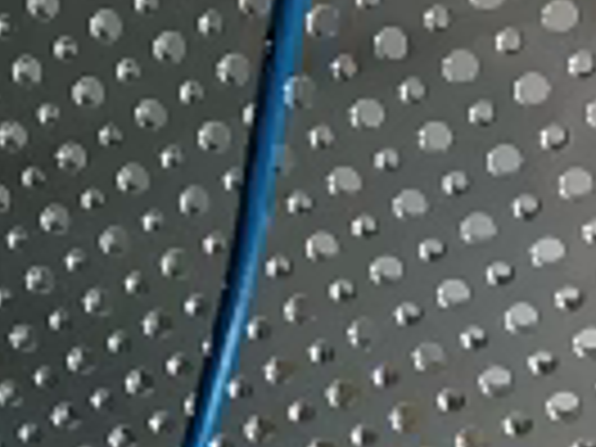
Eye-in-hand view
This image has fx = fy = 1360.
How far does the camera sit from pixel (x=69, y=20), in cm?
39.9
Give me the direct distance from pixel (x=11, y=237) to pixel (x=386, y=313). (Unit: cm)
11.8
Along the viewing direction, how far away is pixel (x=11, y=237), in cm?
41.5
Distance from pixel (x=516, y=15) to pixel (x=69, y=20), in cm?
12.6
